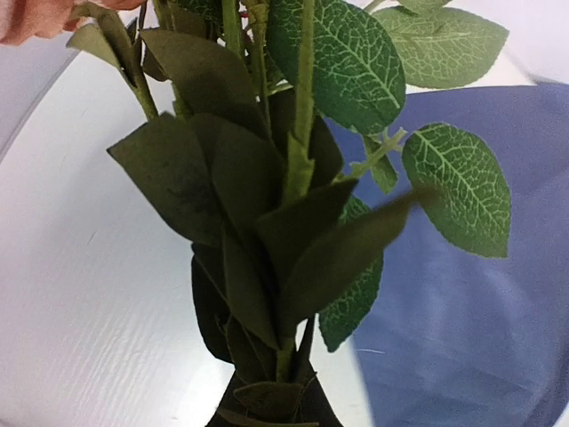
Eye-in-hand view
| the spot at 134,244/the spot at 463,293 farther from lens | spot at 463,293 |
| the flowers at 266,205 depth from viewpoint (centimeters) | 7 |
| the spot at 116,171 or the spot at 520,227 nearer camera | spot at 116,171 |
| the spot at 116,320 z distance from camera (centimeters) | 18 |
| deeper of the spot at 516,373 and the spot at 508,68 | spot at 508,68 |
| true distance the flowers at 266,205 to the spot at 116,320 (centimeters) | 18 |
